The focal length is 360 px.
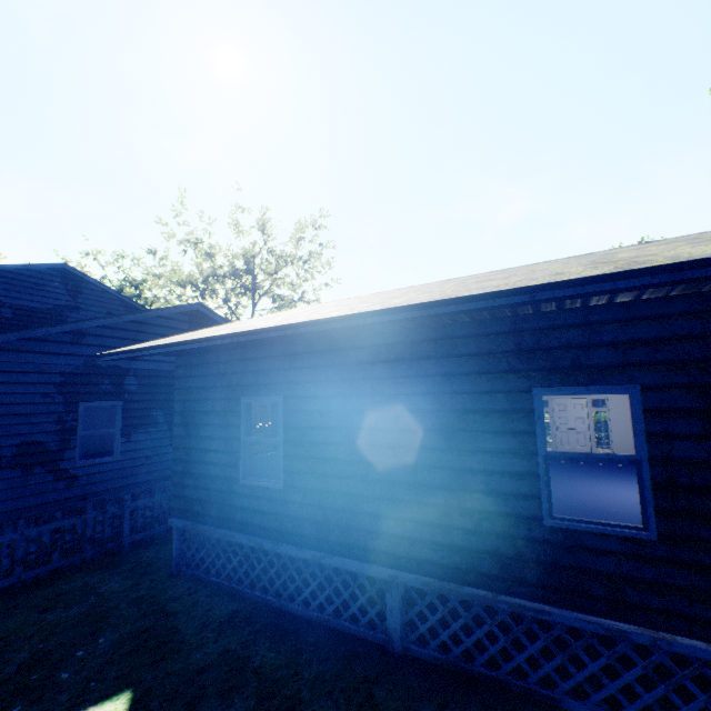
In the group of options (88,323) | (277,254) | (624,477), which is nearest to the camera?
(88,323)

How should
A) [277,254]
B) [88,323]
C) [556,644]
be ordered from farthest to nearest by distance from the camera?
[277,254] → [88,323] → [556,644]

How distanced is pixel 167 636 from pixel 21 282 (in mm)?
17878

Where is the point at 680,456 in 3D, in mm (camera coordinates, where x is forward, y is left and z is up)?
(3623, -3312, -1025)

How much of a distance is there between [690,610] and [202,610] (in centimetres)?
665

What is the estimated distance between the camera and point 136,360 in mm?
10398

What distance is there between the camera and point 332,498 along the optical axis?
18.4ft

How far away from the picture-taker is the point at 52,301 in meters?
17.0

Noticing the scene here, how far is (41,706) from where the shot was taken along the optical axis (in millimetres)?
4195

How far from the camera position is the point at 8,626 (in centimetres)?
573

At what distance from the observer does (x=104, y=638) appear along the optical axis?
17.6ft

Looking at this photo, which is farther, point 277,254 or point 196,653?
point 277,254

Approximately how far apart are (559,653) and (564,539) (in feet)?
4.32

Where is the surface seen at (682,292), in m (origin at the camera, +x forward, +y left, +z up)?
(3.69, -3.39, 0.65)

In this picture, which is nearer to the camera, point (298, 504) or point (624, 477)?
point (298, 504)

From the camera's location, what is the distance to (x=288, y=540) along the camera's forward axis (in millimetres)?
5977

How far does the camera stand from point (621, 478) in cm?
1012

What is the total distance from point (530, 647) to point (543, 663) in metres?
0.20

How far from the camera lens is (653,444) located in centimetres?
373

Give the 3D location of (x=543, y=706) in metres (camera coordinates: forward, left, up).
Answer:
(4.01, -2.12, -3.96)

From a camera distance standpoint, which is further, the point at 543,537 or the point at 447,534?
the point at 447,534

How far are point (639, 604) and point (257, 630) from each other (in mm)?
5062

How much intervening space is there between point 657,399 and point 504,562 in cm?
254
